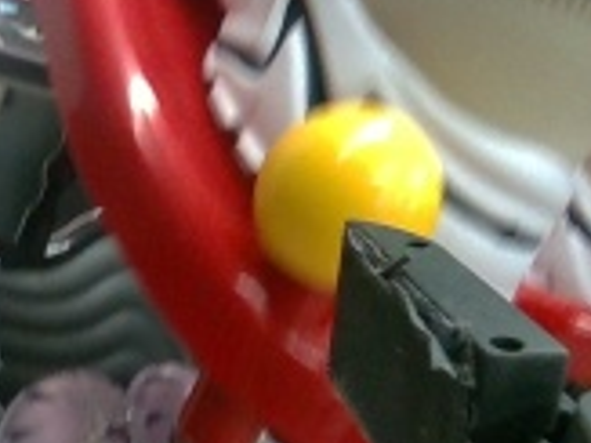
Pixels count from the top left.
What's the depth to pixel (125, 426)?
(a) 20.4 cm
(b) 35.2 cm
b
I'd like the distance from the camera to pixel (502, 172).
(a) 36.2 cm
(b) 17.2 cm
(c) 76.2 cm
b
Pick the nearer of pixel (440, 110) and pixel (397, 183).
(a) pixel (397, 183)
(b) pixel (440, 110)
a
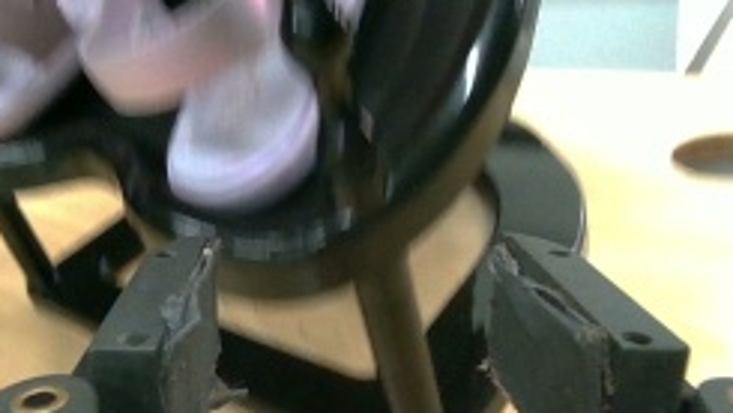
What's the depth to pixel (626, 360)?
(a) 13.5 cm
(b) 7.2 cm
b
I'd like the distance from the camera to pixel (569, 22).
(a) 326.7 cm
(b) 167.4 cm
b
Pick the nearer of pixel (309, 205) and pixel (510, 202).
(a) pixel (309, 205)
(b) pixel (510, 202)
a
